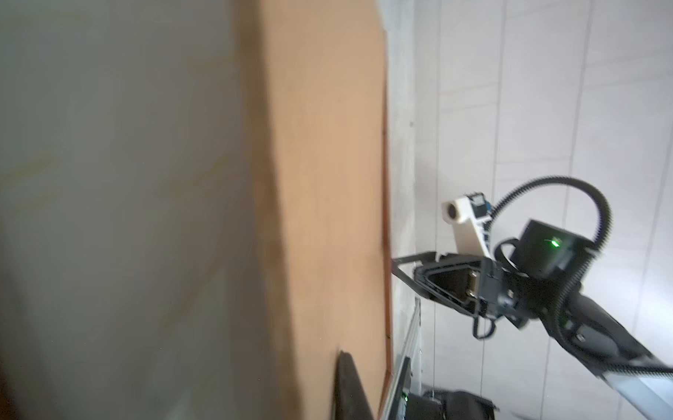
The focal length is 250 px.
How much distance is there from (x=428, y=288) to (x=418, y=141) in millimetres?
417

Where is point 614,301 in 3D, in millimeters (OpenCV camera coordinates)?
(600, 185, 562)

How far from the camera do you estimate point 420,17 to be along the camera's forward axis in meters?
0.599

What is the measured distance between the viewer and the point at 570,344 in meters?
0.313

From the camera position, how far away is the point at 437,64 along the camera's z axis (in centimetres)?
60.3

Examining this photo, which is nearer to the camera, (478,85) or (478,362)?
(478,85)

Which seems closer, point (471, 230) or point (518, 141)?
point (471, 230)

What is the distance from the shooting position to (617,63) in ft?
1.627

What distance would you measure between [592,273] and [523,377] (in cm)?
30.5

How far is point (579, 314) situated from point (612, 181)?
1.216ft

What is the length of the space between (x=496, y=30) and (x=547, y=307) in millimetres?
528

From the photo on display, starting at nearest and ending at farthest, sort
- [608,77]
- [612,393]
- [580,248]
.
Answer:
[580,248] → [608,77] → [612,393]

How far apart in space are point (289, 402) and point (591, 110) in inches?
28.44

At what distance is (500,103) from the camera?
0.573m

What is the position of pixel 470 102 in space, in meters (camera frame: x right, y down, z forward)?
(0.305, -0.230, 0.592)

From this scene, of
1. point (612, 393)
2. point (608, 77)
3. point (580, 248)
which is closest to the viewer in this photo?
point (580, 248)

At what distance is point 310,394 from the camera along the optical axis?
0.066 m

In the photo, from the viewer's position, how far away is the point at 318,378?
0.275ft

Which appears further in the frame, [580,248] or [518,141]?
[518,141]

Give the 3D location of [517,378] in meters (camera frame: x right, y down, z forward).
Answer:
(0.483, 0.420, 0.670)

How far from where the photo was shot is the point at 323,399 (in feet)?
0.282

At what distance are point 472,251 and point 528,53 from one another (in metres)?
0.464

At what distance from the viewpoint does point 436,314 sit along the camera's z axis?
0.724 meters
